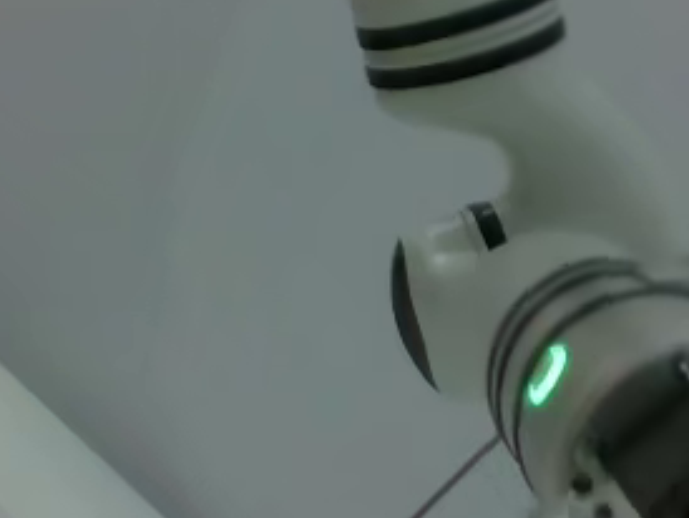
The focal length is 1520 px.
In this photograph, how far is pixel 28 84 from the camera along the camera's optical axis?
2.394ft

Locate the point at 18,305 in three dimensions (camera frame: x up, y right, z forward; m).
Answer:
(-0.023, -0.159, 0.741)

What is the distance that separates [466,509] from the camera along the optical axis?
2.411 ft

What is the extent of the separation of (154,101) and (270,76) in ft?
0.185

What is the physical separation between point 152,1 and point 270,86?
0.223 ft

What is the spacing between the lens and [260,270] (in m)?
0.731

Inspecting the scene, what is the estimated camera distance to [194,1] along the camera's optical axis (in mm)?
720

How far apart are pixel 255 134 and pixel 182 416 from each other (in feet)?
0.465

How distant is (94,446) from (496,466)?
0.647ft

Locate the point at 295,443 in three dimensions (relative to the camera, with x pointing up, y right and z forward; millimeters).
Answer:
(-90, -24, 738)

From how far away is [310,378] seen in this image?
0.735m

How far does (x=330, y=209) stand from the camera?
72.5cm

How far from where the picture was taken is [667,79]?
709 mm

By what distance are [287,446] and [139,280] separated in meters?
0.108

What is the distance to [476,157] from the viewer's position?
716 mm

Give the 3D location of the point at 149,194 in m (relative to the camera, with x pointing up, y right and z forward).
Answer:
(0.031, -0.094, 0.731)

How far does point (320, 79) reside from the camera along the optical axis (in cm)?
71.9

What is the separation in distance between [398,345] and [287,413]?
0.209 ft
